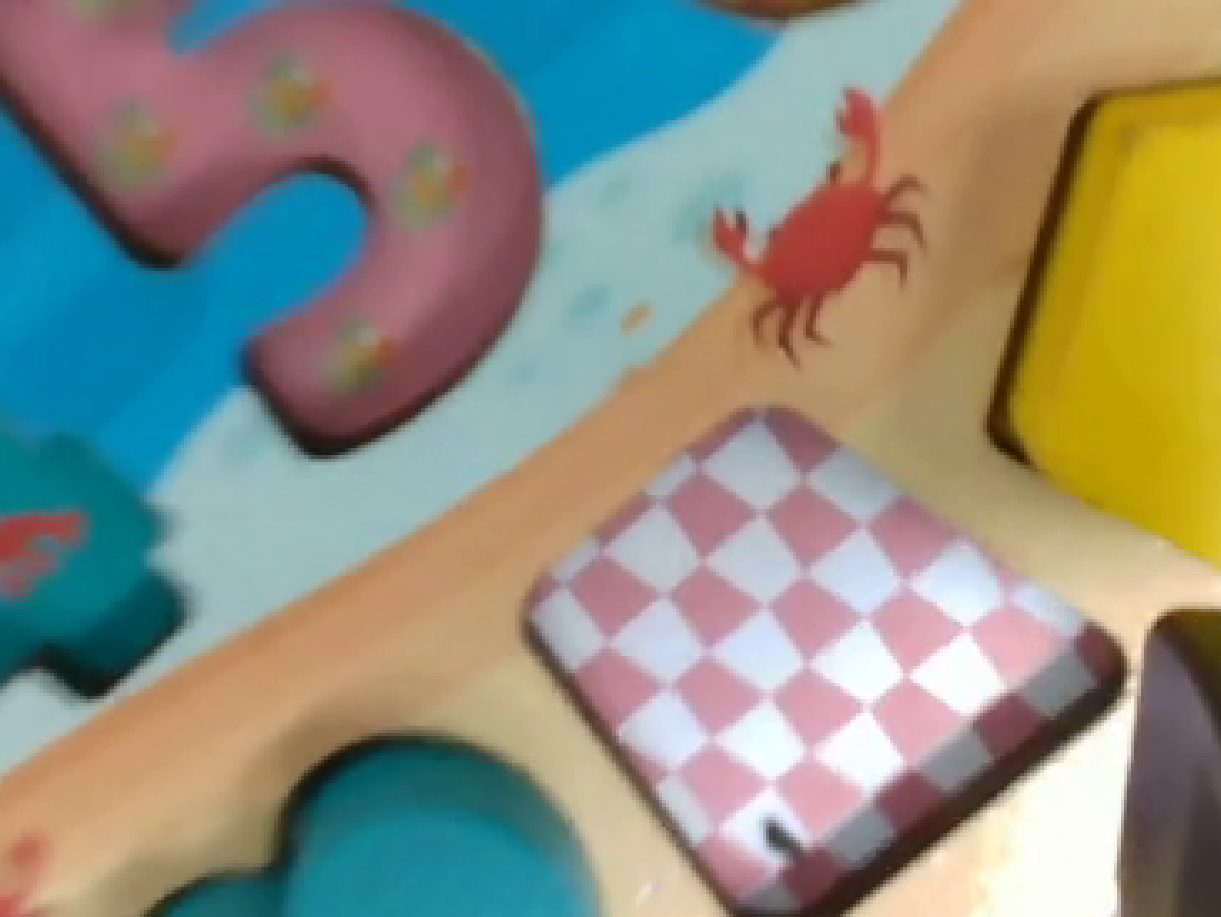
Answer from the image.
how wide the checkered square is?
29 mm
What depth does the camera see the checkered square at?
145 mm
